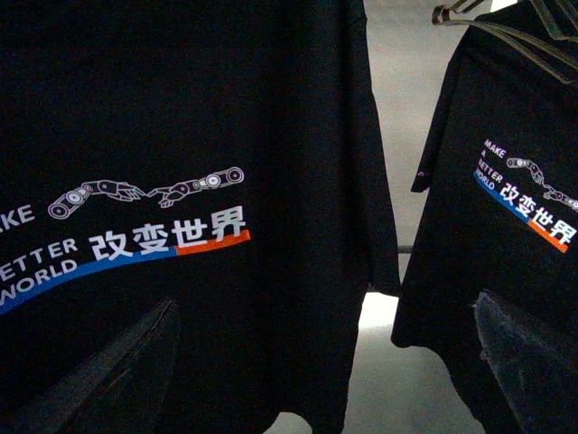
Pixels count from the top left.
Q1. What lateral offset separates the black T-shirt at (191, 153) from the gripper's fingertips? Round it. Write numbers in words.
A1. left by ten centimetres

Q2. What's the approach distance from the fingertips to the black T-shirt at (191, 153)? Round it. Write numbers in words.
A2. twenty-four centimetres

